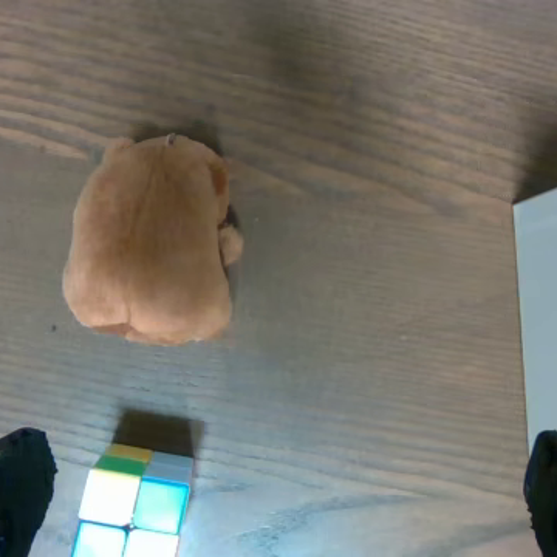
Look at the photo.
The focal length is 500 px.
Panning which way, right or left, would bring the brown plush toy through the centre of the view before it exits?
left
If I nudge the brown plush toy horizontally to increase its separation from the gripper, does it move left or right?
left
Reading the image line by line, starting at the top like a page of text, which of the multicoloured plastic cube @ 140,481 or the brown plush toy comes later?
the multicoloured plastic cube
